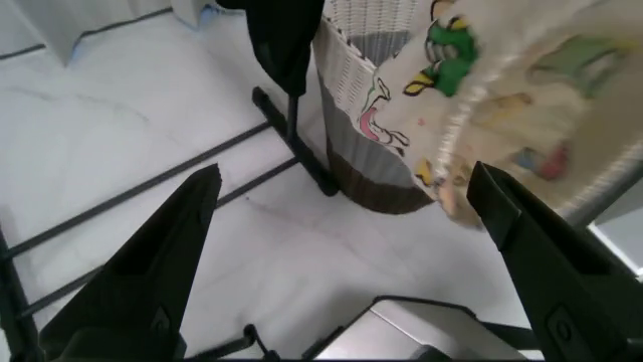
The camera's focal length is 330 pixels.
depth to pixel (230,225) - 0.80 metres
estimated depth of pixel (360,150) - 0.65 metres
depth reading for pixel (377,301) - 0.52 metres
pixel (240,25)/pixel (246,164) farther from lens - pixel (240,25)
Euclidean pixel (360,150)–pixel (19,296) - 0.75 metres
